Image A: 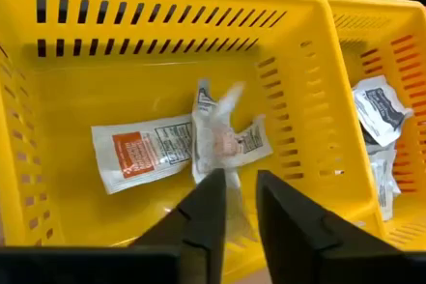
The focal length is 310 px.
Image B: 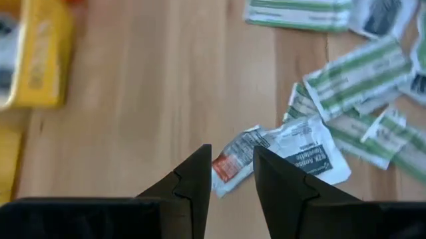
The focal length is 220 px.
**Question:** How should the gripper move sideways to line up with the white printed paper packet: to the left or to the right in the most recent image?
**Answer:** right

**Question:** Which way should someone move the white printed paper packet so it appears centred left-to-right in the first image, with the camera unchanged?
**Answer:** right

